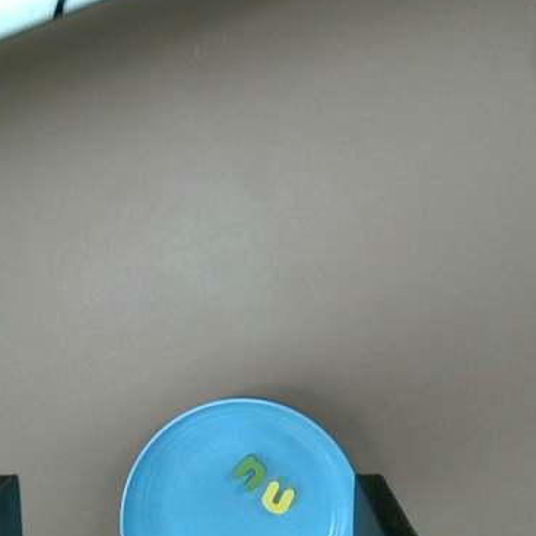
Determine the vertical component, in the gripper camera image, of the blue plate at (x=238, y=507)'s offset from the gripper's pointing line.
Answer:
16.3 cm down.
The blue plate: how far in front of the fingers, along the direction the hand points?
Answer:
Approximately 29.9 cm.
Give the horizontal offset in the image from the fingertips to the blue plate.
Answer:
2.1 cm right.
